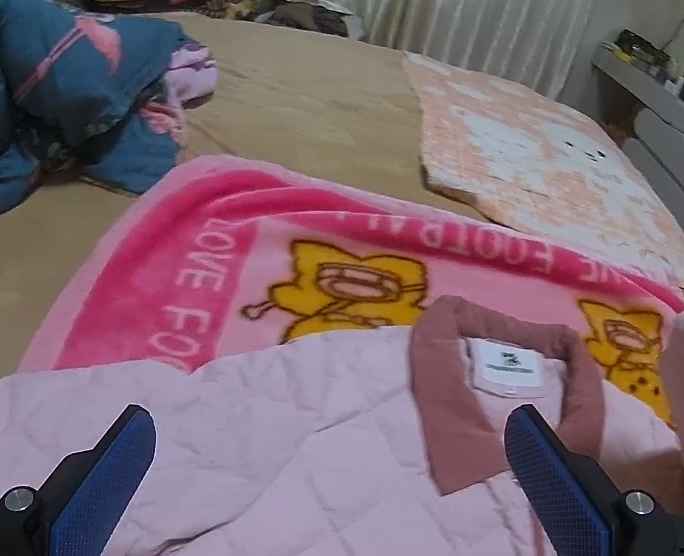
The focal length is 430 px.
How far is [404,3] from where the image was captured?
6.579 ft

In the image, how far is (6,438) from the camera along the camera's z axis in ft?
0.808

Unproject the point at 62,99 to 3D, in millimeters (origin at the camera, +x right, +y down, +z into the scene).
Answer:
(-365, -240, 442)

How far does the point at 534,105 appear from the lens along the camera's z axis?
48.42 inches

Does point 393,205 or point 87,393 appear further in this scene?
point 393,205

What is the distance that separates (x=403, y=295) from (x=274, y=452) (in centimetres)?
25.0

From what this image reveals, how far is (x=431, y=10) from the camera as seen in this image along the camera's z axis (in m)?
2.048

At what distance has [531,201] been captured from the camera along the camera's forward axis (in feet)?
2.376

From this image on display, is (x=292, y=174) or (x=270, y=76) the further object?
(x=270, y=76)

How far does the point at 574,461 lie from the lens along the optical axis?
0.257ft

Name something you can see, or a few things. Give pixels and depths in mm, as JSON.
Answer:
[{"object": "blanket", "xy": [216, 267], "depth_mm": 458}, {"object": "pink jacket", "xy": [327, 546], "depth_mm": 254}]

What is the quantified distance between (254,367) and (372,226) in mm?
244

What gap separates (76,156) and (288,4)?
6.194ft

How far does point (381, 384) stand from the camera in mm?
361

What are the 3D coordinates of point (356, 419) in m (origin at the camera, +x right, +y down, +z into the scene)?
(0.012, 0.114, 0.334)

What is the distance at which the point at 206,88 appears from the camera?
30.31 inches

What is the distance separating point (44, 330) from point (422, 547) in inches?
16.12

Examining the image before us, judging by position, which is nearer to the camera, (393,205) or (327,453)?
(327,453)
